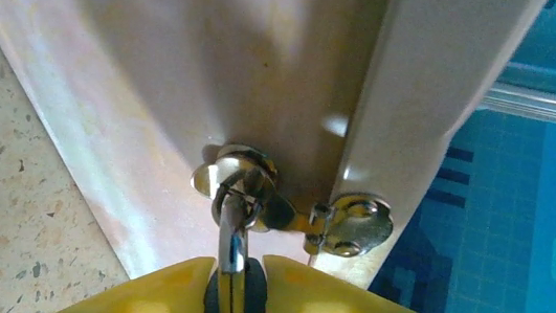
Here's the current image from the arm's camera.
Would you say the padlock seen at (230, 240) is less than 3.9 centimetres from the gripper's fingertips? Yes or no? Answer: yes
